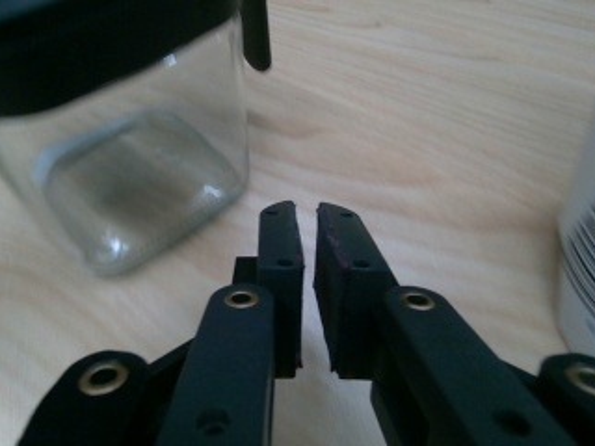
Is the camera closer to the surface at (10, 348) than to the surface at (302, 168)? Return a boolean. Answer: true
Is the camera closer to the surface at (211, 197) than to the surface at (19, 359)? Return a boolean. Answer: false
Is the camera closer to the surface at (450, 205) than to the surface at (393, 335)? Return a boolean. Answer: false
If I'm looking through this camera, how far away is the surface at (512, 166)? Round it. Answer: 17cm
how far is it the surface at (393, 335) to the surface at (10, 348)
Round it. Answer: 11cm
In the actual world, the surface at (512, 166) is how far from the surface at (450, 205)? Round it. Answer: 4cm
